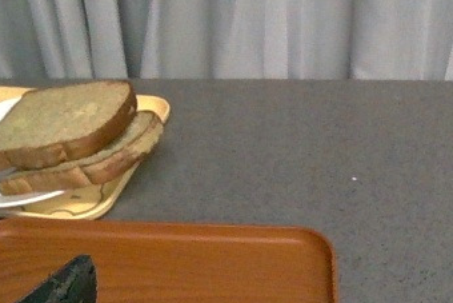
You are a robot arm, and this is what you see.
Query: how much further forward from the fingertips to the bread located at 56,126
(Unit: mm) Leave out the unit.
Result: 341
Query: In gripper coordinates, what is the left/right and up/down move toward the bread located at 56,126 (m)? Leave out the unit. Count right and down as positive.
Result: (-0.200, 0.144)
